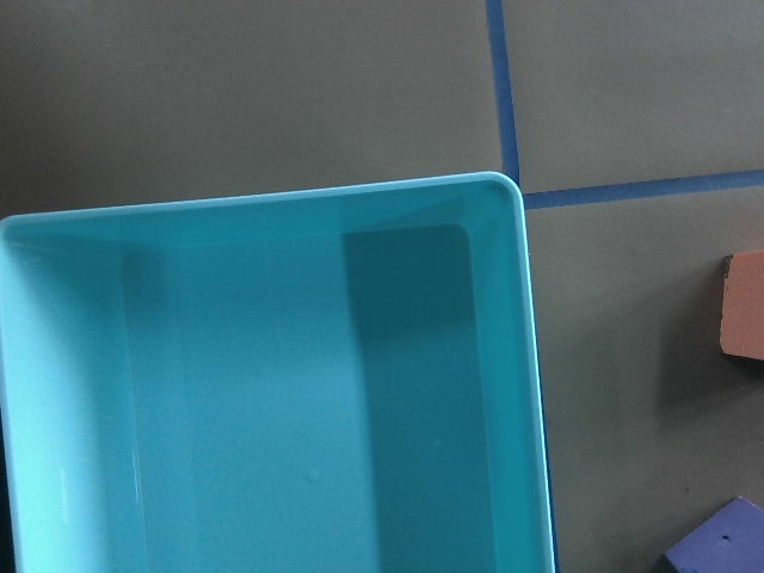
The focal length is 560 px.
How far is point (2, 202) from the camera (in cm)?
35.4
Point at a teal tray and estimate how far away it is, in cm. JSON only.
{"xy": [519, 359], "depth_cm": 26.2}
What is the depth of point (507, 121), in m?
0.347
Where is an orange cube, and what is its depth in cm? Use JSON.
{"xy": [743, 305], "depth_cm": 32.4}
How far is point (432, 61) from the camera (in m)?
0.347
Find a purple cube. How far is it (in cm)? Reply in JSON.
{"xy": [716, 553], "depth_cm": 31.9}
